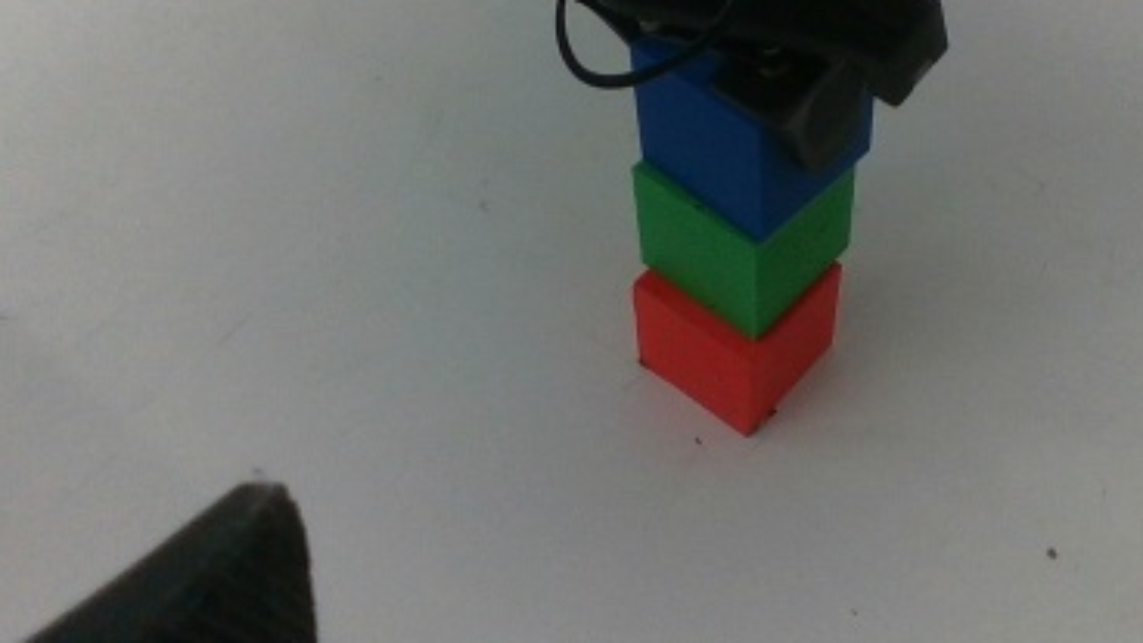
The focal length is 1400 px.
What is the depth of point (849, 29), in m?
0.307
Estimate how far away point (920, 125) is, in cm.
56.3
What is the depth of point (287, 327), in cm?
50.8
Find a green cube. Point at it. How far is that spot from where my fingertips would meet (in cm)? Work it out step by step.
Where the fingertips would meet: pixel (730, 606), depth ≈ 11.9 cm
Green cube: pixel (743, 278), depth ≈ 41.3 cm
Ahead = object depth - fingertip depth = 41.3 - 11.9 = 29.4 cm
Right of the fingertips ≈ 2.2 cm
Down from the fingertips ≈ -1.7 cm
Straight-line distance = sqrt(ahead^2 + right^2 + down^2) = sqrt(29.4^2 + 2.2^2 + (-1.7)^2) = 29.5 cm
